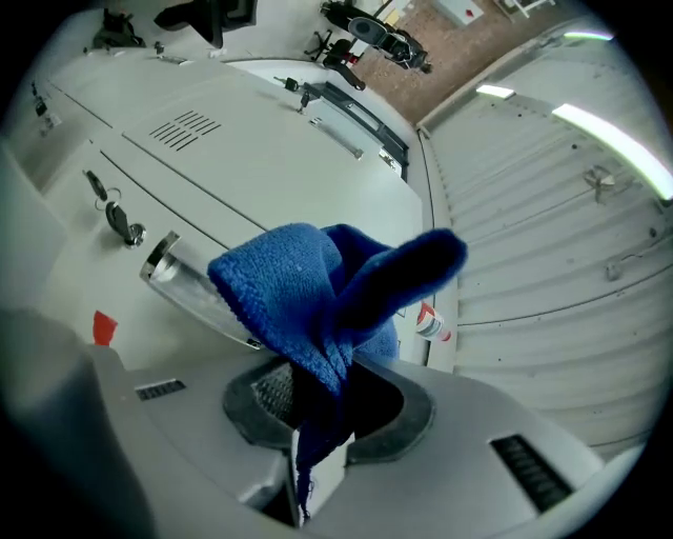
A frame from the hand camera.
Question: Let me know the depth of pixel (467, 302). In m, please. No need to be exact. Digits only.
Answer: 0.95

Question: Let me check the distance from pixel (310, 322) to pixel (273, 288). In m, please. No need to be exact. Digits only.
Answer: 0.03

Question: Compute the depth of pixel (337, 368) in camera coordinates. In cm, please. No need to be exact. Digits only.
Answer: 8

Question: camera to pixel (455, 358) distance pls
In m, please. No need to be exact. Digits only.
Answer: 0.83

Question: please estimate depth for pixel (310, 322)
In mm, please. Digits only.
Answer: 79

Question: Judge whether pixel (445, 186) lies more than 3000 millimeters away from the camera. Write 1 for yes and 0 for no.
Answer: 0

